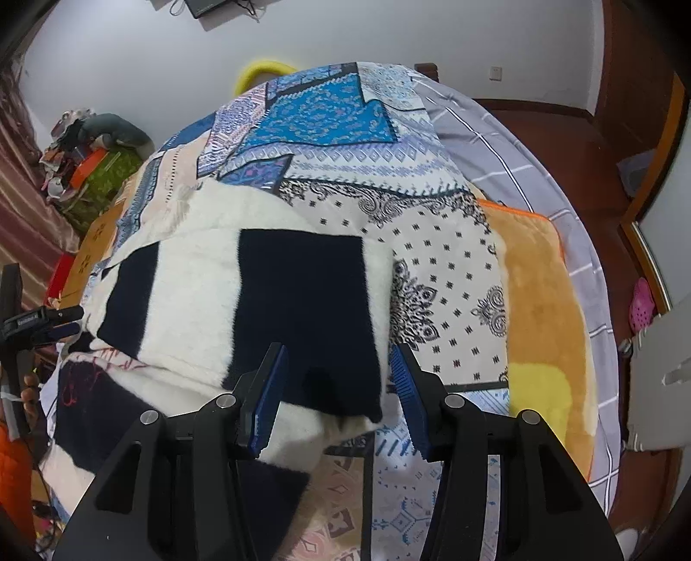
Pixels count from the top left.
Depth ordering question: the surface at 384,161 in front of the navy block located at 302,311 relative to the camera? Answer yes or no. No
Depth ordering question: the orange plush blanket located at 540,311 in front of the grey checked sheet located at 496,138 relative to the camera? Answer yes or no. Yes
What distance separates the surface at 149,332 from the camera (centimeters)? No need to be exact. 18 centimeters
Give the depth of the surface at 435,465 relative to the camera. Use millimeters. 165 millimeters
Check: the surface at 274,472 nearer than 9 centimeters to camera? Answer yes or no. No
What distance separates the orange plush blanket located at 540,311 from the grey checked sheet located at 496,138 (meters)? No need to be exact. 0.29 meters
